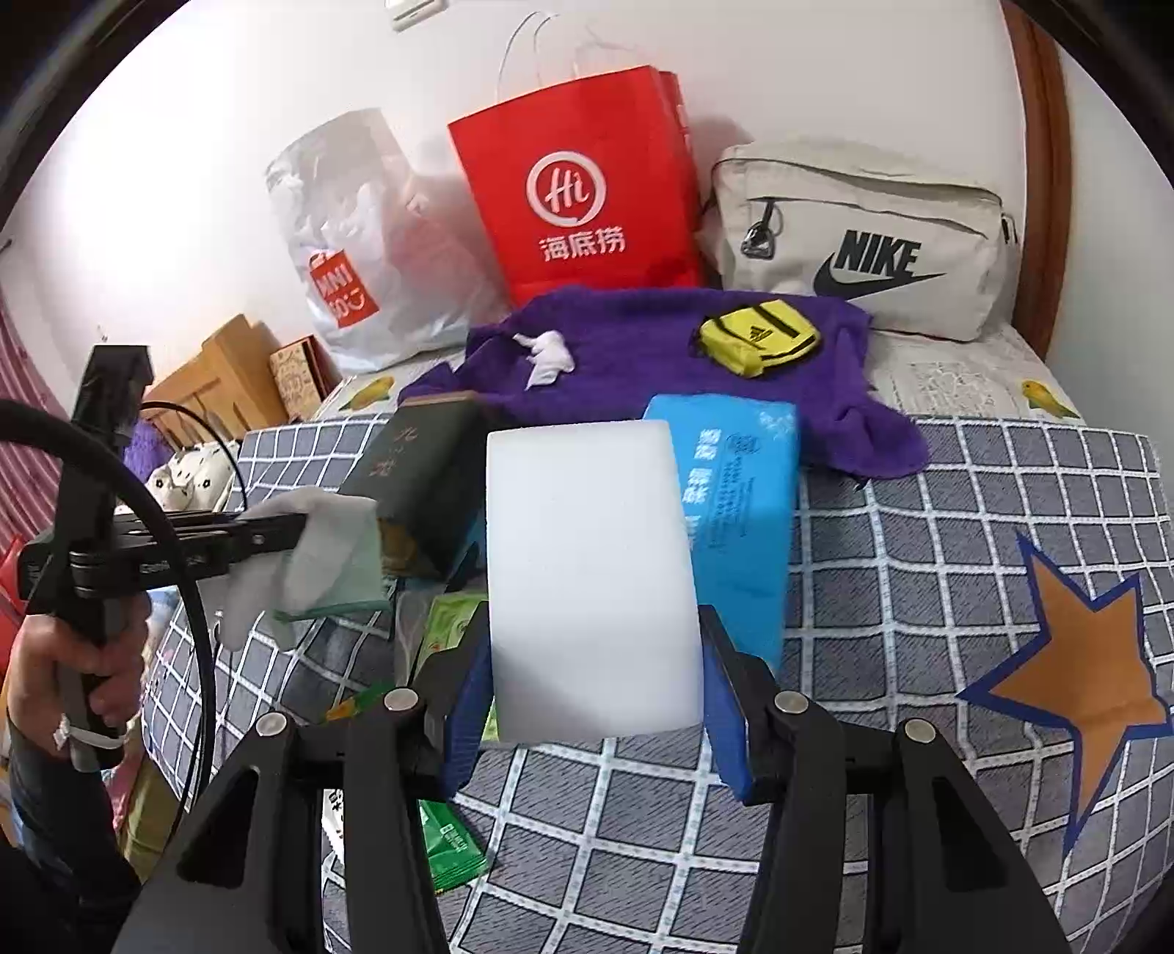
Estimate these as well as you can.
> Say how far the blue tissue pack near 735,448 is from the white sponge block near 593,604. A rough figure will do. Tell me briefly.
Close to 14 cm.
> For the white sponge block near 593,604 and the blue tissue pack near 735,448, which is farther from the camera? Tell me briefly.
The blue tissue pack.
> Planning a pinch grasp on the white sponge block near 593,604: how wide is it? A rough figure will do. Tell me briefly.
That'd be about 5 cm.
